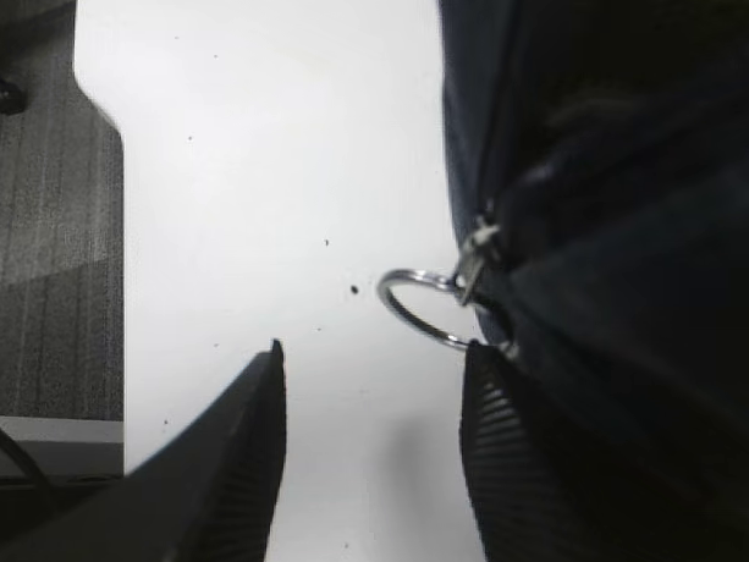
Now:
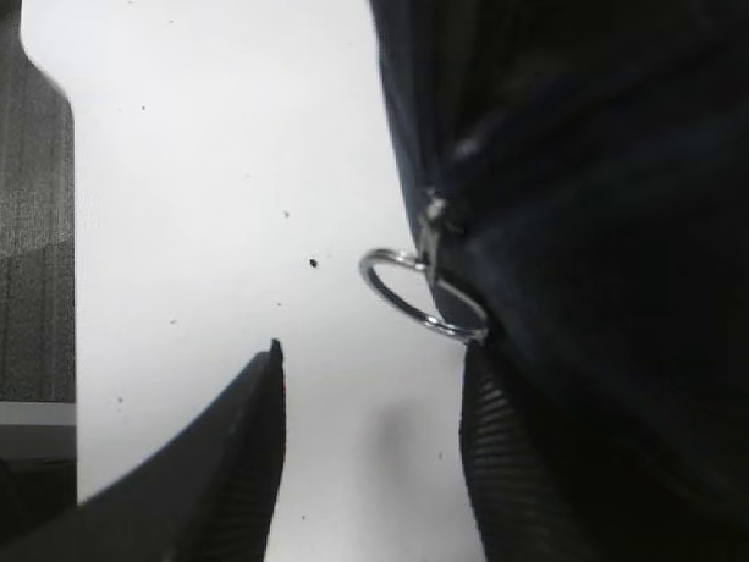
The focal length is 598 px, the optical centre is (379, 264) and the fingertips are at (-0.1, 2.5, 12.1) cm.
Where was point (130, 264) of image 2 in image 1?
[173, 287]
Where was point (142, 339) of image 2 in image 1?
[185, 361]
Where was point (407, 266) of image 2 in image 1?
[428, 285]
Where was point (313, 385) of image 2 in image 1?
[338, 404]
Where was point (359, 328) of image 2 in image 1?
[393, 352]
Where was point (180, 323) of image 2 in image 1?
[222, 347]
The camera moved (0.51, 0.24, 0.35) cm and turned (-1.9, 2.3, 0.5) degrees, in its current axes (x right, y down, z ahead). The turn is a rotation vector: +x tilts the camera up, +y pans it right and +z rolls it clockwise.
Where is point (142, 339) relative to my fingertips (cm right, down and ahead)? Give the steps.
Same point in image 1: (185, 361)
Lens distortion: small
Without the rotation = (185, 361) rotated by (1.9, -2.3, -0.5) degrees = (160, 344)
Shift in x = 160 - 142 = 18 px
Pixels from centre = 160 - 379 = -219 px
Depth = (focal length * move right - pixels from centre * move ahead) / shift = (598 * 0.51 - (-219) * 0.35) / 18 = (304.98 - (-76.65)) / 18 = 381.63 / 18 = 21.2 cm
Right of the camera = (x - centre x) * depth / focal length = (142 - 379) * 21.2 / 598 = -8.4 cm
Down from the camera = (y - centre y) * depth / focal length = (339 - 264) * 21.2 / 598 = 2.7 cm
From the fingertips = (right, down, depth) - fingertips = (-8.4, 2.7, 21.2) - (-0.1, 2.5, 12.1) = (-8.3, 0.2, 9.1) cm
Between the fingers? no
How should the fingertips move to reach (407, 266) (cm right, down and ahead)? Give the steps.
Same point in image 1: (428, 285)
Lens distortion: small
Without the rotation = (428, 285) rotated by (1.9, -2.3, -0.5) degrees = (404, 265)
Shift in x = 404 - 407 = -3 px, too small to triangulate
Estimated depth ≈ 19.7 cm
Right of the camera = (x - centre x) * depth / focal length = (407 - 379) * 19.7 / 598 = 0.9 cm
Down from the camera = (y - centre y) * depth / focal length = (266 - 264) * 19.7 / 598 = 0.1 cm
From the fingertips = (right, down, depth) - fingertips = (0.9, 0.1, 19.7) - (-0.1, 2.5, 12.1) = (1.0, -2.4, 7.6) cm
Between the fingers? no
